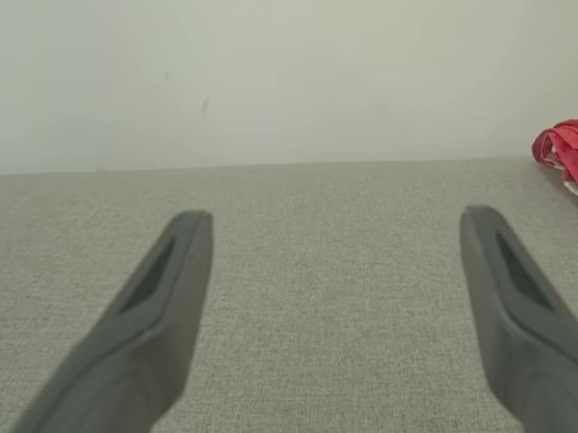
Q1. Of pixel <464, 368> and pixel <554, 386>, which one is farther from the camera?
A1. pixel <464, 368>

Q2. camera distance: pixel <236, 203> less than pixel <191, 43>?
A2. Yep.

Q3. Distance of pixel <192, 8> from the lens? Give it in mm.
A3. 597

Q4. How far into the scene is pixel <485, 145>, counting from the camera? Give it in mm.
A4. 629

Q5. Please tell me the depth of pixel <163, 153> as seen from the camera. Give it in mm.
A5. 668

